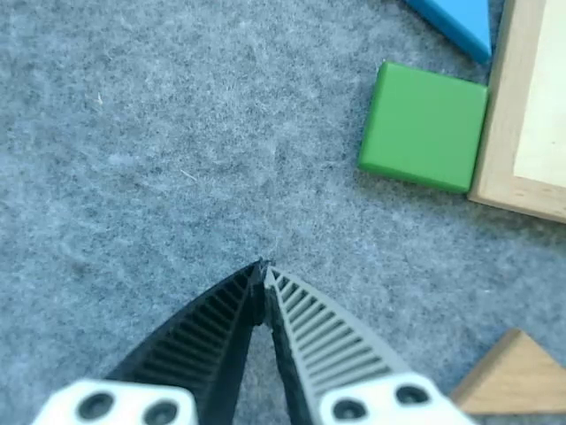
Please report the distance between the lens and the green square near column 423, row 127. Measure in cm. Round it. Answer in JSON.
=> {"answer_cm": 13}
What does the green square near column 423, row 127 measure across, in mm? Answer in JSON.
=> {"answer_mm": 36}
